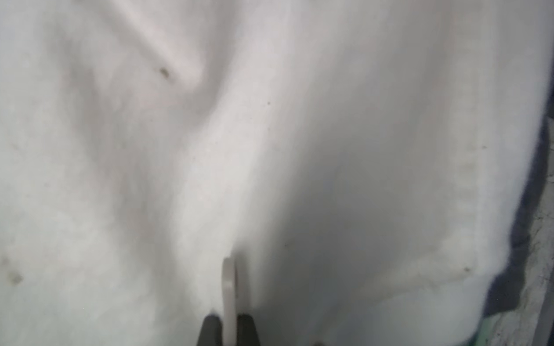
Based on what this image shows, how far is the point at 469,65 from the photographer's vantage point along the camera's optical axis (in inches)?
3.54

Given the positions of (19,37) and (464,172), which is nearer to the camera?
(19,37)

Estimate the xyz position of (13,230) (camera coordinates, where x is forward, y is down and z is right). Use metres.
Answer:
(0.072, 0.015, -0.074)

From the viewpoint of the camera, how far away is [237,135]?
8.7 centimetres

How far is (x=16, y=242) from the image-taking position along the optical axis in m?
0.072

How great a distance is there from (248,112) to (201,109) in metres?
0.014

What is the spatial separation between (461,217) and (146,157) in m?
0.091

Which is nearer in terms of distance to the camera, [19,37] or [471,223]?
[19,37]

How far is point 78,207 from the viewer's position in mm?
74

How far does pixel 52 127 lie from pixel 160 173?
1.21 inches

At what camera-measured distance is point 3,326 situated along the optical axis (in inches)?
2.79

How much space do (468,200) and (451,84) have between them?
0.100 feet

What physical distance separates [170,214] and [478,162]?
8.8 centimetres

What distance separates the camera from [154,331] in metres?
0.084

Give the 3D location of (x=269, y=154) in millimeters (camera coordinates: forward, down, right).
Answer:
(87, -5, -3)

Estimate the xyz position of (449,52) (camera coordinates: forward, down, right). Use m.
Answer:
(0.091, -0.032, 0.047)

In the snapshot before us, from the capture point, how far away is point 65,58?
7.2 centimetres

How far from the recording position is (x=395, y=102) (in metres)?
0.091

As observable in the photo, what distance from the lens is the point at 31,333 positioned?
74mm

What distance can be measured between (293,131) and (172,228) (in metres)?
0.045
